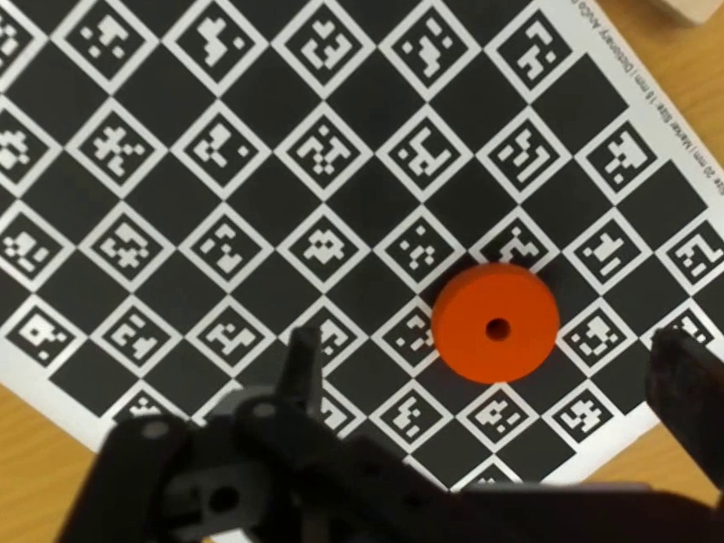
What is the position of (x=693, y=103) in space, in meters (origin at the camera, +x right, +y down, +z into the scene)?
(0.096, -0.049, 0.175)

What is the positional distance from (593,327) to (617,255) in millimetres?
24

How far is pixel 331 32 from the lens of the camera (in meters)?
0.160

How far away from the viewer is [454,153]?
0.562ft

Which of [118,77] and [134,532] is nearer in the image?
[134,532]

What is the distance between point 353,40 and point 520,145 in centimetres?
5.4

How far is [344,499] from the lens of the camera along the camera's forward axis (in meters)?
0.086

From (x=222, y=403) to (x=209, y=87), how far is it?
0.094 meters

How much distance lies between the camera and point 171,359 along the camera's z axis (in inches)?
7.48

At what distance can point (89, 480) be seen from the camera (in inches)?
3.77

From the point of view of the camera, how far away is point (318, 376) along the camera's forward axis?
0.455ft

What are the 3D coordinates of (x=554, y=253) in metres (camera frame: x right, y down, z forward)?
(0.057, -0.005, 0.182)

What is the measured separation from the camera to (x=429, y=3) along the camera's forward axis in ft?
0.519

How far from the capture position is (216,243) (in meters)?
0.178

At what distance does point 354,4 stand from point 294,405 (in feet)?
0.341

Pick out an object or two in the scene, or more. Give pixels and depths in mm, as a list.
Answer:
- ArUco checkerboard (369, 276): 183 mm
- pierced orange disc (480, 304): 175 mm

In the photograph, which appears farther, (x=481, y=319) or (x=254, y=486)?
(x=481, y=319)
